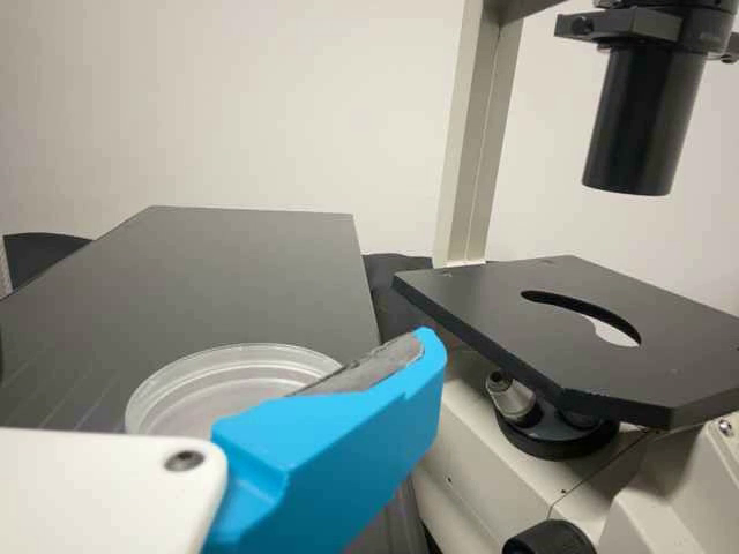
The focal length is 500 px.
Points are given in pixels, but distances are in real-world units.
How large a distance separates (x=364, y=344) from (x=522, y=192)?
2.876 feet

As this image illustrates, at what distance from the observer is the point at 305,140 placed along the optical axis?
107.0cm

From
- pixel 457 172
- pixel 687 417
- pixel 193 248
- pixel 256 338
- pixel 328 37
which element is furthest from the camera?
pixel 328 37

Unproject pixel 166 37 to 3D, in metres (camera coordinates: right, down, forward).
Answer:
(-0.395, -0.463, 0.987)

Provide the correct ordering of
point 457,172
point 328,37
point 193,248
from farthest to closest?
point 328,37 > point 193,248 > point 457,172

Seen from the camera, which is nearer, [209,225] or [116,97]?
[209,225]

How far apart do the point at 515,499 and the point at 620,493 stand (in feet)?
0.251

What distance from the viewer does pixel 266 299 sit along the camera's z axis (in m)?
0.372

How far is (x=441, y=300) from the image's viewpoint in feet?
1.057

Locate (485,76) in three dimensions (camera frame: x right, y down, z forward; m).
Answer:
(0.087, -0.151, 0.383)

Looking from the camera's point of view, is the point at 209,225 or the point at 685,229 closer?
the point at 209,225

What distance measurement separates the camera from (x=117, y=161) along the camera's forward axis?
1.063m

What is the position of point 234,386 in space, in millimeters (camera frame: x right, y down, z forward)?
(-67, 55, 250)

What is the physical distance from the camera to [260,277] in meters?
0.415

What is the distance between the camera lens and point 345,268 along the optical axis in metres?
0.450

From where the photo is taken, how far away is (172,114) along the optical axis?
1.037m

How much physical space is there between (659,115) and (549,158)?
0.850 meters

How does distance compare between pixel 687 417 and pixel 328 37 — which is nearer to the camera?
pixel 687 417

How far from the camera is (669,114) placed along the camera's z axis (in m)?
0.263

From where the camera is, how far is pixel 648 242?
1.109m

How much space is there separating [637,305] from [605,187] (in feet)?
0.340

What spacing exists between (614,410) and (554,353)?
43 millimetres

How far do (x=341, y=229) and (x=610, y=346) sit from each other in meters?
0.367
